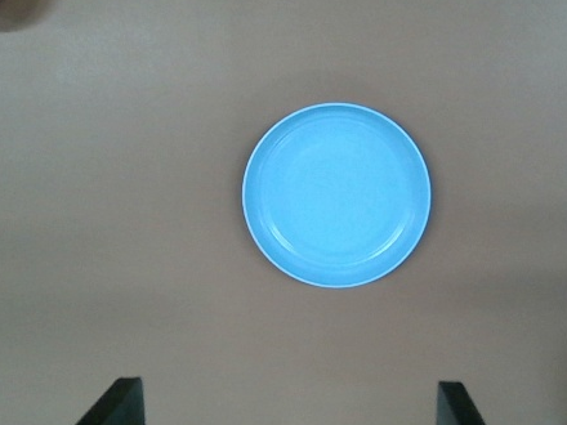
find the forward offset of the blue plate @ column 338, row 183 from the fingertips along the gripper's pointing direction
Round it. Answer: 15 inches
Find the gripper displacement, left-right and up-down in the camera view, that aligns it with the blue plate @ column 338, row 183. Round it. Answer: 1 inch to the right and 2 inches up
